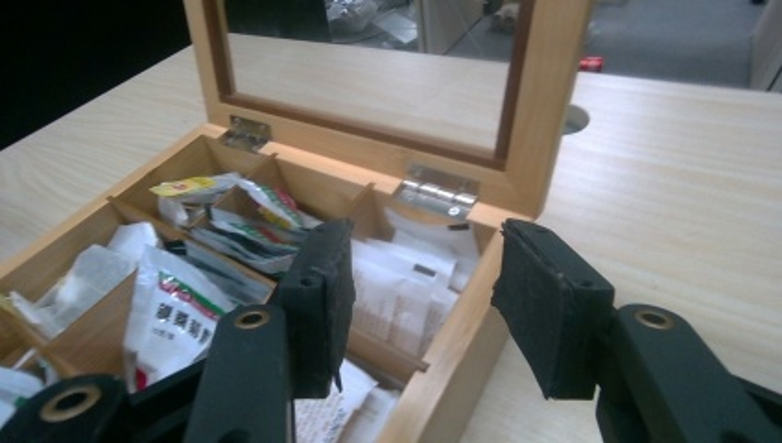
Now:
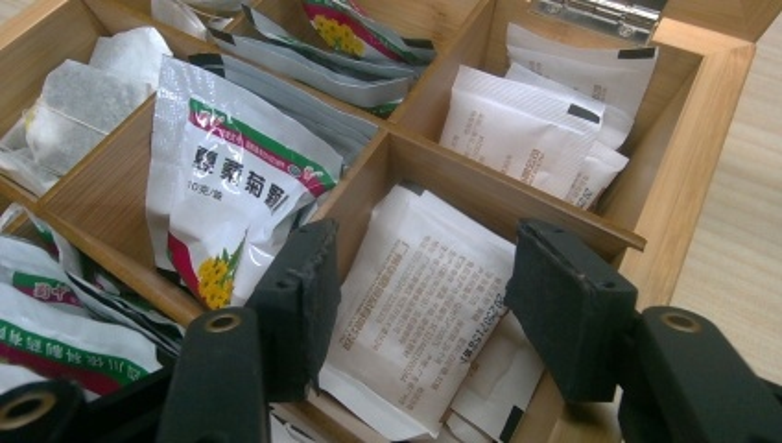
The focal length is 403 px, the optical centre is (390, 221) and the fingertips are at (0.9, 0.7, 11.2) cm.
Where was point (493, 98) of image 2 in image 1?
[369, 260]
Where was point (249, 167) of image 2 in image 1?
[192, 316]
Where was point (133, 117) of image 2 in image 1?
[123, 283]
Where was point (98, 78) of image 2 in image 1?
[109, 257]
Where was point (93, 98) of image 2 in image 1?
[102, 270]
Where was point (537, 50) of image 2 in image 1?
[407, 224]
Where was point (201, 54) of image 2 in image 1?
[173, 240]
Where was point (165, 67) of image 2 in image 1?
[145, 251]
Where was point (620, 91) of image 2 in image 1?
[464, 248]
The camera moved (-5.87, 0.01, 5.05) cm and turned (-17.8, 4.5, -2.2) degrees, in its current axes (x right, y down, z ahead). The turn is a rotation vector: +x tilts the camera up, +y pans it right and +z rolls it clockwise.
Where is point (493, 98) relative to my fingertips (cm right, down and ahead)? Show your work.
Match in image 1: (369, 260)
Lens distortion: small
With the camera's turn undone = (369, 260) rotated by (17.8, -4.5, 2.2) degrees = (337, 132)
Shift in x = 337 - 493 = -156 px
Pixels from centre = 337 - 390 = -53 px
Depth = (focal length * move right - pixels from centre * move ahead) / shift = (403 * (-5.87) - (-53) * 5.05) / (-156) = (-2365.61 - (-267.65)) / (-156) = -2097.96 / (-156) = 13.4 cm
Right of the camera = (x - centre x) * depth / focal length = (493 - 390) * 13.4 / 403 = 3.4 cm
Down from the camera = (y - centre y) * depth / focal length = (98 - 221) * 13.4 / 403 = -4.1 cm
From the fingertips = (right, down, depth) - fingertips = (3.4, -4.1, 13.4) - (0.9, 0.7, 11.2) = (2.5, -4.8, 2.2) cm
Is that point where the fingertips would close? no
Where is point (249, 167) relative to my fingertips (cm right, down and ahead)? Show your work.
Match in image 1: (192, 316)
Lens distortion: small
With the camera's turn undone = (192, 316) rotated by (17.8, -4.5, 2.2) degrees = (155, 182)
Shift in x = 155 - 249 = -94 px
Pixels from centre = 155 - 390 = -235 px
Depth = (focal length * move right - pixels from centre * move ahead) / shift = (403 * (-5.87) - (-235) * 5.05) / (-94) = (-2365.61 - (-1186.75)) / (-94) = -1178.86 / (-94) = 12.5 cm
Right of the camera = (x - centre x) * depth / focal length = (249 - 390) * 12.5 / 403 = -4.4 cm
Down from the camera = (y - centre y) * depth / focal length = (167 - 221) * 12.5 / 403 = -1.7 cm
From the fingertips = (right, down, depth) - fingertips = (-4.4, -1.7, 12.5) - (0.9, 0.7, 11.2) = (-5.3, -2.4, 1.3) cm
Is that point where the fingertips would close? no
